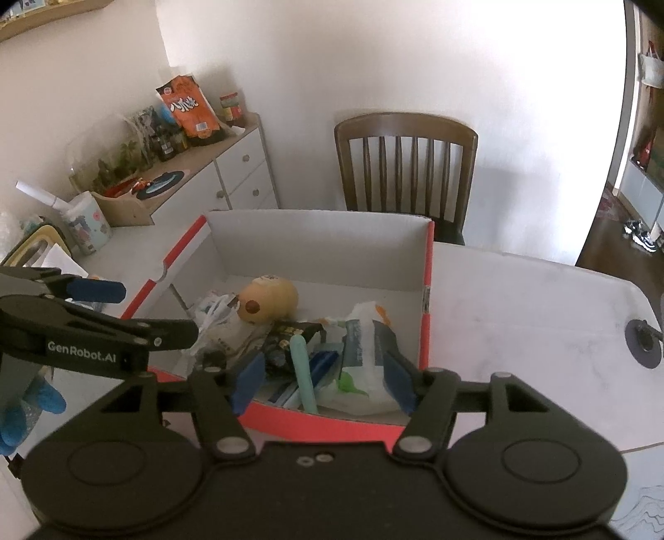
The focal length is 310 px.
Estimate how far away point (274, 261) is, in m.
0.392
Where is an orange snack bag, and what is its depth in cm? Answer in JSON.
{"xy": [183, 96], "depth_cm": 74.6}
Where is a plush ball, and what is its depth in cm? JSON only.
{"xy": [268, 298], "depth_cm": 30.0}
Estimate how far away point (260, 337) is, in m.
0.321
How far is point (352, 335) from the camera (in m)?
0.270
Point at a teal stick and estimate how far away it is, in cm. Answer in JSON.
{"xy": [298, 345], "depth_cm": 27.0}
